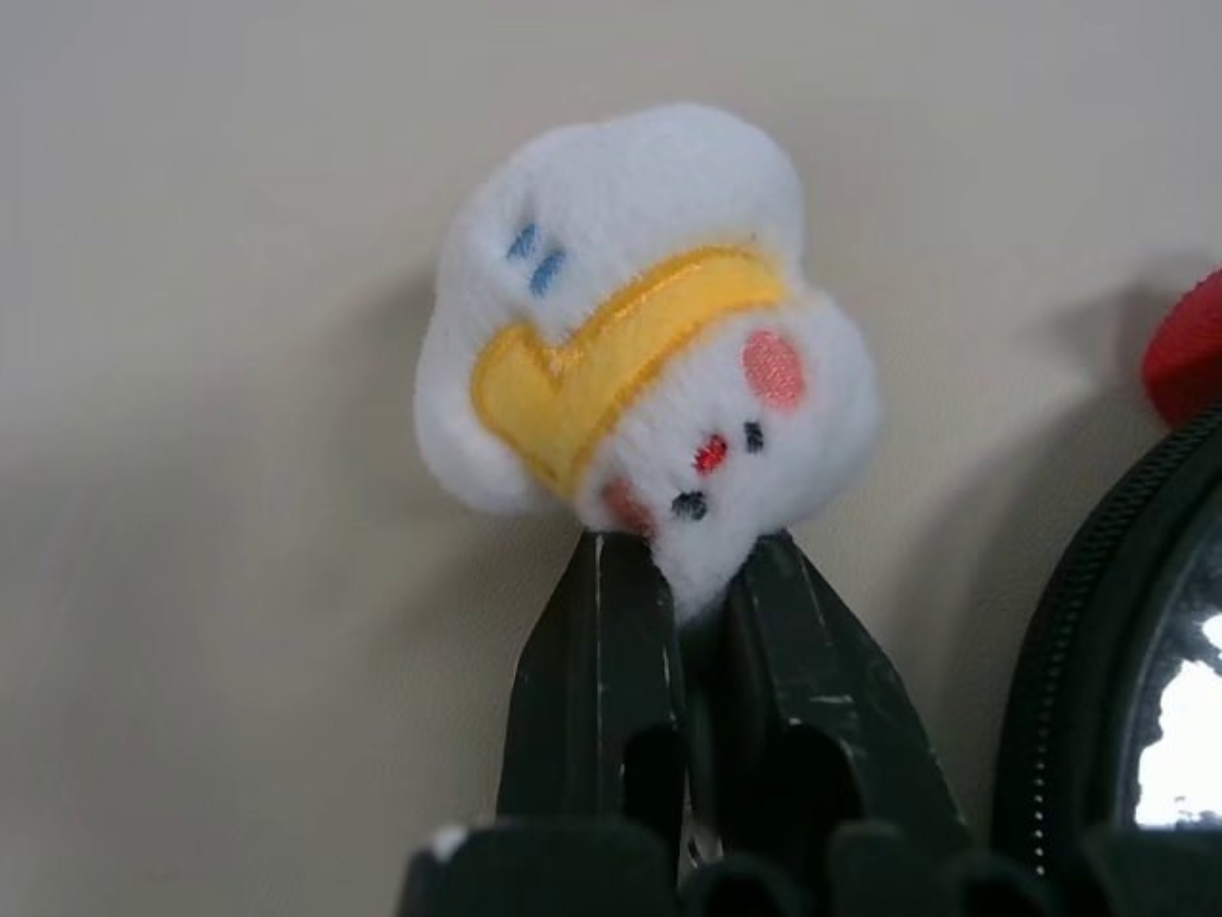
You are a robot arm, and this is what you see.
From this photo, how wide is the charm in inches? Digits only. 2.1
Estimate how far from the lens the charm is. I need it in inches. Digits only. 2.9
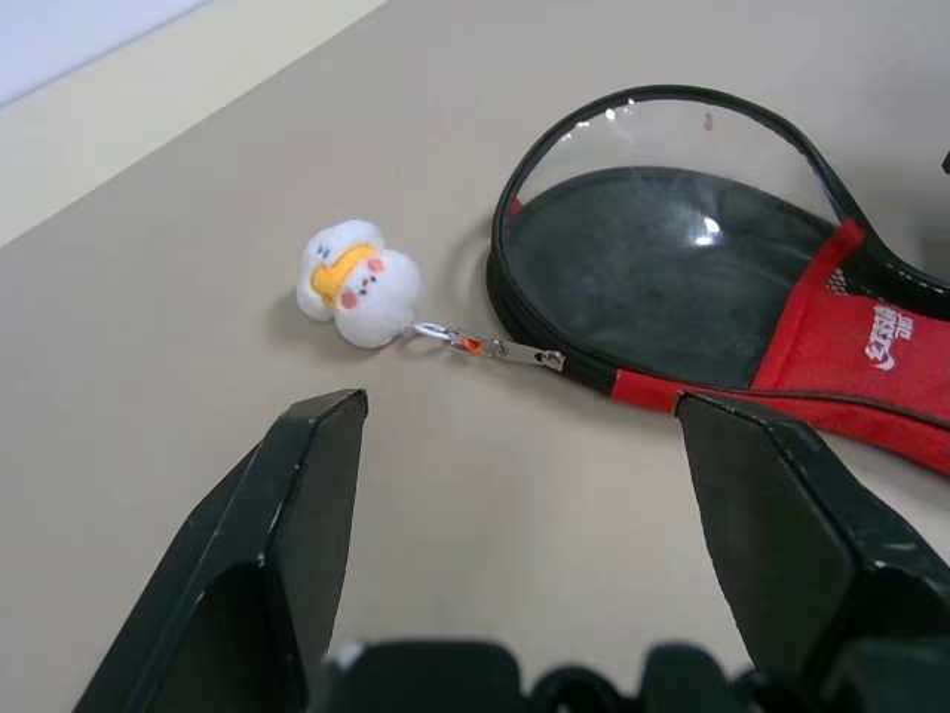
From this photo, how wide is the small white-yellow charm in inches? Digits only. 2.2
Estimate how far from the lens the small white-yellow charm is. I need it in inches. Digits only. 9.6
